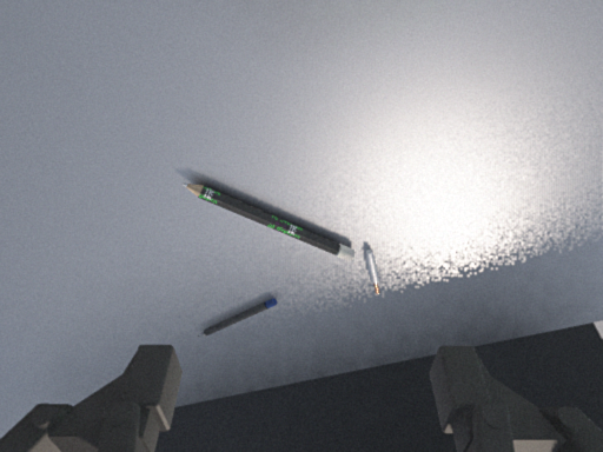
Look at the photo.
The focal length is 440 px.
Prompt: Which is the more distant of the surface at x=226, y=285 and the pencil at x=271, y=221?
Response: the surface at x=226, y=285

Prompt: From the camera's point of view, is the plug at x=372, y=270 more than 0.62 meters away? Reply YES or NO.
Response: NO

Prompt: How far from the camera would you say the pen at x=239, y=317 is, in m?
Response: approximately 0.431 meters

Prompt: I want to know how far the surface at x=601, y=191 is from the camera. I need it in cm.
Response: approximately 32.2 centimeters

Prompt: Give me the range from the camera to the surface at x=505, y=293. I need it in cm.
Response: approximately 40.3 centimeters

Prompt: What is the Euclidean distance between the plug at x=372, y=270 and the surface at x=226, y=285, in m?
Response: approximately 0.135 meters

